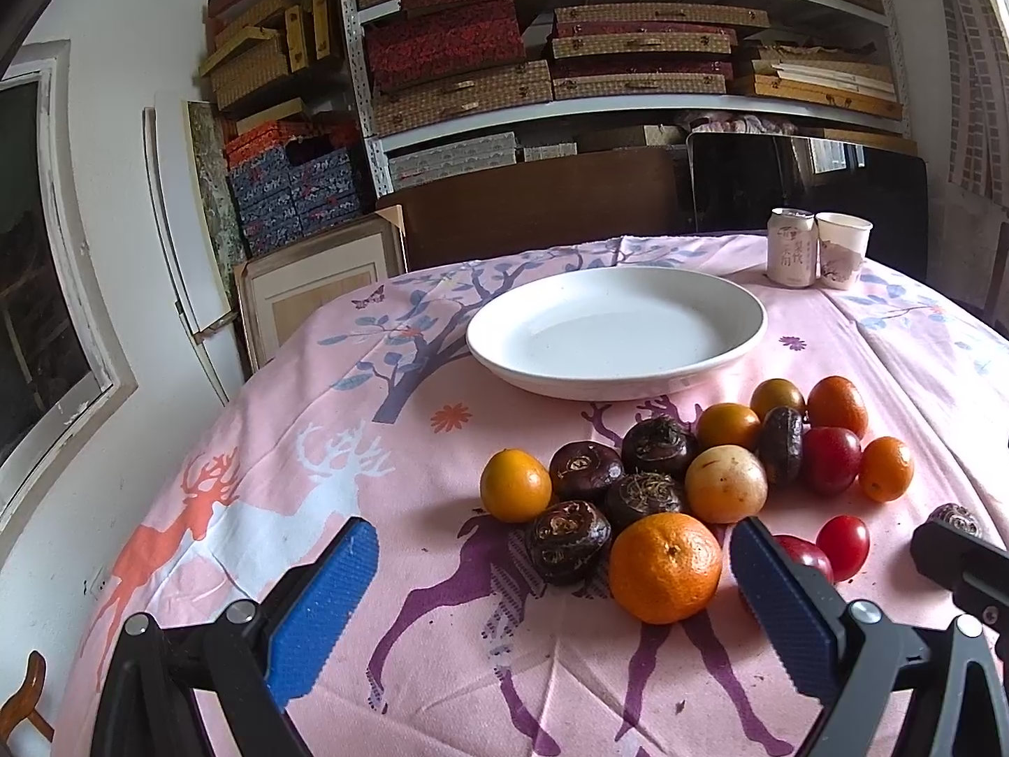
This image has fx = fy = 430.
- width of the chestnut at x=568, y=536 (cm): 3.9
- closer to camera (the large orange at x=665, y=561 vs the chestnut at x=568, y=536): large orange
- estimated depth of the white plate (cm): 39.5
